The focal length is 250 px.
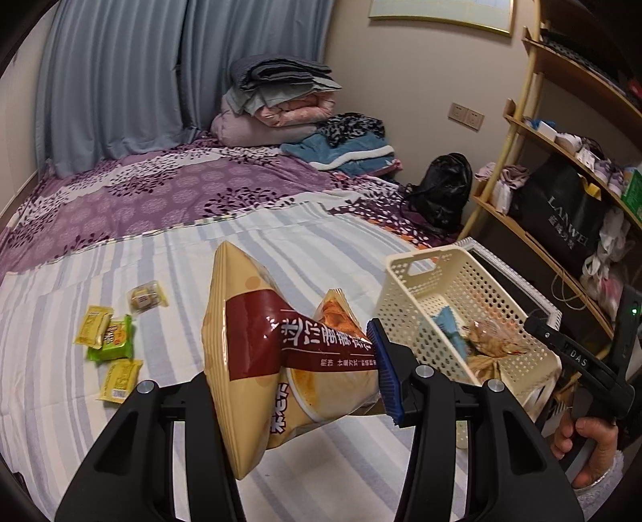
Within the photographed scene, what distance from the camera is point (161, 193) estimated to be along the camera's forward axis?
72.8 centimetres

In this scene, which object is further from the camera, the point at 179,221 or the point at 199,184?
the point at 199,184

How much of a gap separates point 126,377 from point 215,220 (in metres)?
0.519

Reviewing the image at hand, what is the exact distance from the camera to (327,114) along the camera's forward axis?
1.204 meters

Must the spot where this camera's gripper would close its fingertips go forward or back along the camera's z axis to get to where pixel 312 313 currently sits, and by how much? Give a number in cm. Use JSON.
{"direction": "forward", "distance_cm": 22.7}

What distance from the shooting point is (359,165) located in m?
1.137

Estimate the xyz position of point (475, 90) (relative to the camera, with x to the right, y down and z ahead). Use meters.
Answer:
(0.690, -0.760, 0.719)

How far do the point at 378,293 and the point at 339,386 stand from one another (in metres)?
0.337

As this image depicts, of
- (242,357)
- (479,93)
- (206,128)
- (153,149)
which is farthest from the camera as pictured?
(206,128)

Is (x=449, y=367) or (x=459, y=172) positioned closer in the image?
(x=449, y=367)

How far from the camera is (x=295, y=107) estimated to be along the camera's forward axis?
1.139 m

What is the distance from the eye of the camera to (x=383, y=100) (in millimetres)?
1136

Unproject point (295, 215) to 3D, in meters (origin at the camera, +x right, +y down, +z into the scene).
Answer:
(-0.071, -0.147, 0.746)

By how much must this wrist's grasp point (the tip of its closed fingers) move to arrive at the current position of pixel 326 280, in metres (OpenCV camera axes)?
(0.014, -0.007, 0.290)

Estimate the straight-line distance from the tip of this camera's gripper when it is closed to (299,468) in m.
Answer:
0.186

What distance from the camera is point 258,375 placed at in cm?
6.4

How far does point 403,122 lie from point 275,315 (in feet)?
4.449

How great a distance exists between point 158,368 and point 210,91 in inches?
58.92

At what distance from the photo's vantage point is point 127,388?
193 mm

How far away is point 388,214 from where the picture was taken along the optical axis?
0.868 metres

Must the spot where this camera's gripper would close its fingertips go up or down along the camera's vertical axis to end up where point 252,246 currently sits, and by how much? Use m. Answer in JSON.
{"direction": "up", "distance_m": 0.069}

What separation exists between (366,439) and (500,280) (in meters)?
0.580

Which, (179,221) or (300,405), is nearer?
(300,405)

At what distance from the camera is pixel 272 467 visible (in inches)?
7.28

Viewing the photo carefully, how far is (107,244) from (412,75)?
4.806 feet

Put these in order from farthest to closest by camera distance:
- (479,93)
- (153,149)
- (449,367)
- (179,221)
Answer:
(153,149), (479,93), (179,221), (449,367)

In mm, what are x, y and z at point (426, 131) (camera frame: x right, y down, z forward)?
(533, -651, 1013)
